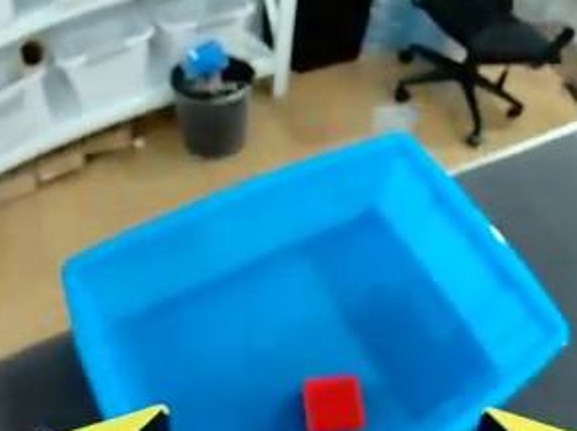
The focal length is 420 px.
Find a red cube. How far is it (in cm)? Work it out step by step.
Pixel: (336, 406)
Edges: (301, 408), (363, 403)
Apparent size = sqrt((363 - 301)^2 + (408 - 403)^2) = 62 px
Real size ≈ 3.3 cm
Depth = focal length * real size / apparent size = 420 * 3.3 / 62 = 22.4 cm
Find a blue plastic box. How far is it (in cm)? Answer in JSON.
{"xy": [122, 294], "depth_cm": 22.4}
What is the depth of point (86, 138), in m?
1.189
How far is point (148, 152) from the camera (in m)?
1.255
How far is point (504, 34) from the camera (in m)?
1.151
